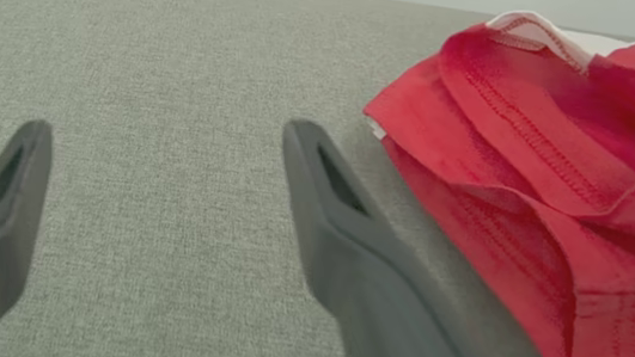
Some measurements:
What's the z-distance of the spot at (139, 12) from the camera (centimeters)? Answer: ~34.4 cm
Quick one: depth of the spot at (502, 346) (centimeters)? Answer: ~22.3 cm
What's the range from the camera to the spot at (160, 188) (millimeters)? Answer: ~233 mm
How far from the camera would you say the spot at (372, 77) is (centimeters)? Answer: ~33.7 cm
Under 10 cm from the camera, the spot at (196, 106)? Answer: No
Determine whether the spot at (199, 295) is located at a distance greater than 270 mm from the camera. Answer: No
